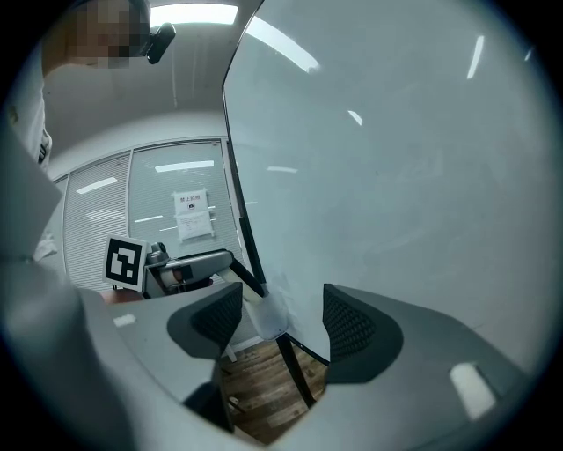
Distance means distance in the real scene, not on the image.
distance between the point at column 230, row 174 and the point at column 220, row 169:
5.3 in
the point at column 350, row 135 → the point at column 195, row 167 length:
62.0 in
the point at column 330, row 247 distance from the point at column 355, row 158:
3.6 in
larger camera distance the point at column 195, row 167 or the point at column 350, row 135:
the point at column 195, row 167
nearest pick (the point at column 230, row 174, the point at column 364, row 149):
the point at column 364, row 149
